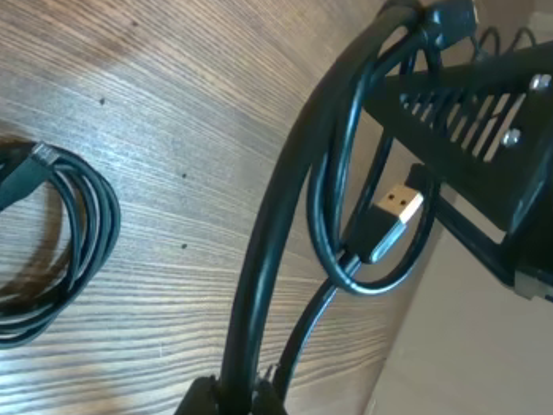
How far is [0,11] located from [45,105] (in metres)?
0.046

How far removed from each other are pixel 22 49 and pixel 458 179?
0.192 m

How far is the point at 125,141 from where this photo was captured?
28.9 cm

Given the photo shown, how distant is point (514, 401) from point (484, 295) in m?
0.165

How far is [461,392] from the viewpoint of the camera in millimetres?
846

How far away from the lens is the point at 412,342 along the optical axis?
90.1 cm

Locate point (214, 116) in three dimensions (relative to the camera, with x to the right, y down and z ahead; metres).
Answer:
(-0.042, -0.061, 0.343)

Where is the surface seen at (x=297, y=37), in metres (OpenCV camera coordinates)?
(0.015, -0.126, 0.387)

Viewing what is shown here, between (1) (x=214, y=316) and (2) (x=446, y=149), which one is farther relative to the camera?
(1) (x=214, y=316)

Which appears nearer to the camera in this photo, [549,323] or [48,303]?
[48,303]

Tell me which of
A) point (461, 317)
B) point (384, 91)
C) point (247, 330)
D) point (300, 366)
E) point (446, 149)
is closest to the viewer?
point (247, 330)

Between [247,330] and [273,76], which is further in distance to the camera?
[273,76]

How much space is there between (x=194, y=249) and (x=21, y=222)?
5.58 inches

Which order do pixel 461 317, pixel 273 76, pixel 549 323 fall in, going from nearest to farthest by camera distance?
pixel 273 76
pixel 549 323
pixel 461 317

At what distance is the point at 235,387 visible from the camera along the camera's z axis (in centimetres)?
8.8

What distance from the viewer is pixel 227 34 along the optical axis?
1.072 ft

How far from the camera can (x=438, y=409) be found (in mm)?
860

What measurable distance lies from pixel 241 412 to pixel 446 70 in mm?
159

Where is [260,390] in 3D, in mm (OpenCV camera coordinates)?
(-3, 30, 85)

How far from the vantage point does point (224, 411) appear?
3.36 inches

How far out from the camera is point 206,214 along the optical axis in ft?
1.219

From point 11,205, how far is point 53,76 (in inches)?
2.56

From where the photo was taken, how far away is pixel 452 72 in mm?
199
